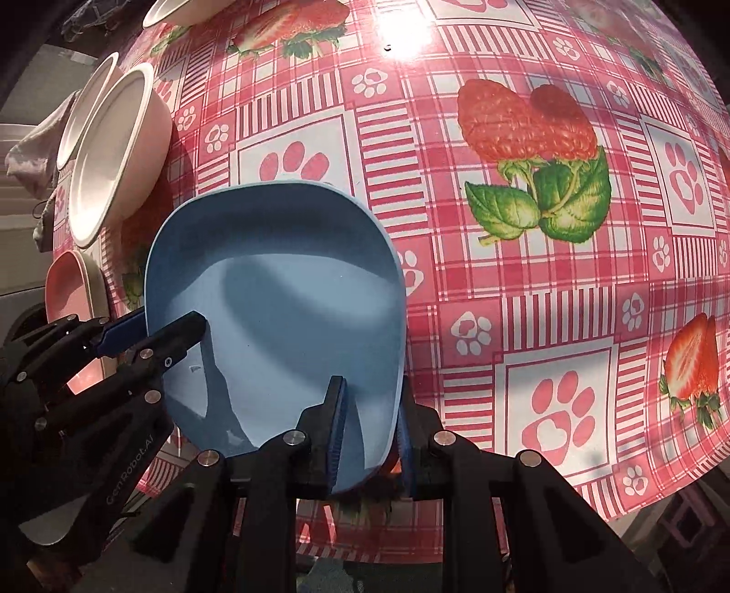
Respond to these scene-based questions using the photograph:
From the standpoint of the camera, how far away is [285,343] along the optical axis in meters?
0.13

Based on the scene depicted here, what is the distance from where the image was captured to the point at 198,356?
13.8 centimetres

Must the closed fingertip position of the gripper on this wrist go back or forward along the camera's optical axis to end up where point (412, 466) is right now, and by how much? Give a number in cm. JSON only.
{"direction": "back", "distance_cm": 6.1}

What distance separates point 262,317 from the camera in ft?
0.43

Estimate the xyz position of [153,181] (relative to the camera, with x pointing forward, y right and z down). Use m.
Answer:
(0.128, -0.137, -0.083)

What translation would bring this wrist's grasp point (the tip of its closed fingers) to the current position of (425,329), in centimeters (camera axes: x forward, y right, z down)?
(-0.8, 2.4, -2.9)

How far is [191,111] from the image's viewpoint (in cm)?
12.6

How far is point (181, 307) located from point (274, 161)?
9.6cm

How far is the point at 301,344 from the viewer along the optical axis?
12.8 centimetres

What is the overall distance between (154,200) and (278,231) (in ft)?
0.37

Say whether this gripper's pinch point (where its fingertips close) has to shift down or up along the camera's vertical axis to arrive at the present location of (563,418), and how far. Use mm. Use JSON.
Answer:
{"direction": "down", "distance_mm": 19}

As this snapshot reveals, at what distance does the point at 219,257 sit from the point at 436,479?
0.14 m

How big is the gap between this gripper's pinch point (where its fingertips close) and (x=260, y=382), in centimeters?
5.6

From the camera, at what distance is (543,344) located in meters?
0.11

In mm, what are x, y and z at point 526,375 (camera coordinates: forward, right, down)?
(113, 73, 30)

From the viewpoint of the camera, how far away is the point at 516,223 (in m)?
0.11

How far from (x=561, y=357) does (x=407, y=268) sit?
85 mm

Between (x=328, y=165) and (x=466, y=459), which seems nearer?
(x=466, y=459)

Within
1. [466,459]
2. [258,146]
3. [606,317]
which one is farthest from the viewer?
[258,146]

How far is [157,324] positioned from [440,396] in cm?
15.8

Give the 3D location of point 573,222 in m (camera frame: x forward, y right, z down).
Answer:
(0.099, 0.094, -0.041)

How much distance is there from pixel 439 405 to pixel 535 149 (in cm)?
12.9

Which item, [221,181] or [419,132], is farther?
[221,181]

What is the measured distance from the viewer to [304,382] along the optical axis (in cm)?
12.9

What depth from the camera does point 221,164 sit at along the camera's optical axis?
12.9cm

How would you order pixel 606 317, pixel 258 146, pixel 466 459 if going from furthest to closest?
pixel 258 146
pixel 606 317
pixel 466 459

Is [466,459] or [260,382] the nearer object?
[466,459]
